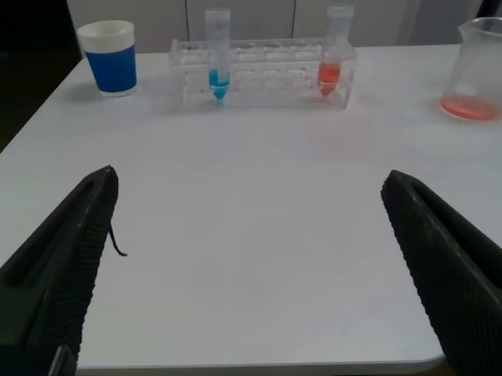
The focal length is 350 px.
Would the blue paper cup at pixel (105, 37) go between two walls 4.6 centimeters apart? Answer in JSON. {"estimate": false}
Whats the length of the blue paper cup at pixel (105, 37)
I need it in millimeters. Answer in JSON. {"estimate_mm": 108}
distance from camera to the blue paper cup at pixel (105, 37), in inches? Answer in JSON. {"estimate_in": 17.9}
